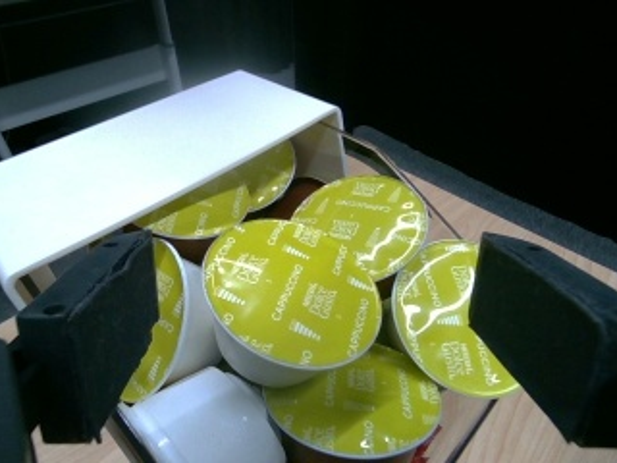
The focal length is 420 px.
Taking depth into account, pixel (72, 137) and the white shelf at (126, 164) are three centimetres apart.
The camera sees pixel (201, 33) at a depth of one hundred eighty-three centimetres.
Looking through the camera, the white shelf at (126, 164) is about fourteen centimetres away.
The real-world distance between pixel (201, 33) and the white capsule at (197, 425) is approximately two hundred one centimetres.
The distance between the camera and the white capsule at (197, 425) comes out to eleven centimetres.
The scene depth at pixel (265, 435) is eleven centimetres.
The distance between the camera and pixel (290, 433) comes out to eleven centimetres.
